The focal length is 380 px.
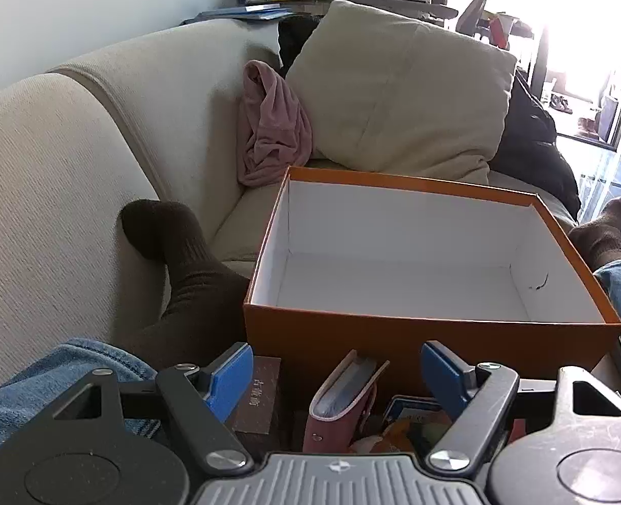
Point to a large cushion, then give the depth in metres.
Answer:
[397, 91], 0.599 metres

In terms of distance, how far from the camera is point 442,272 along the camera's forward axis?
1.422 ft

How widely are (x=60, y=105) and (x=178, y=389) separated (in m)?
0.361

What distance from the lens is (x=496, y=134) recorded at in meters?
0.598

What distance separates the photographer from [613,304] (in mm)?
356

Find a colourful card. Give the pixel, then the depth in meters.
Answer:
(413, 414), 0.240 meters

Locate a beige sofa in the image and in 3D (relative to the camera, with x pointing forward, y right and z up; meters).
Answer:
(21,203), at (0.246, -0.243, 0.041)

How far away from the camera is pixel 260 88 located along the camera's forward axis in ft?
1.971

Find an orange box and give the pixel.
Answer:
(429, 336)

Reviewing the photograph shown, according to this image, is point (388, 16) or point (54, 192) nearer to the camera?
point (54, 192)

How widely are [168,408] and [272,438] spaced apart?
0.152 metres

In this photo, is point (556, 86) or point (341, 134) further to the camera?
point (556, 86)

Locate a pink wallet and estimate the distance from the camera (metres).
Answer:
(342, 402), 0.205 metres

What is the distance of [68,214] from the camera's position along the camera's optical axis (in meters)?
0.294

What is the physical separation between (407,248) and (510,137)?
42.7cm

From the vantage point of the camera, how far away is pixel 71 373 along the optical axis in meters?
0.209

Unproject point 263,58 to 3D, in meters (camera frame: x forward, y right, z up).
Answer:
(0.750, -0.110, 0.423)

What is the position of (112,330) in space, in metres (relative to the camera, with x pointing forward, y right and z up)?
(0.325, -0.192, -0.074)

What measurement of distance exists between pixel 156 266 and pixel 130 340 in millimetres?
132

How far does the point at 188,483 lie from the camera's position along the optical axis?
5.3cm

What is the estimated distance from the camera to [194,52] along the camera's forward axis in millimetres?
539

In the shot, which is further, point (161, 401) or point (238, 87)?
point (238, 87)

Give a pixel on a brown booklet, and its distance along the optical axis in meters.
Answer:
(258, 397), 0.220 meters
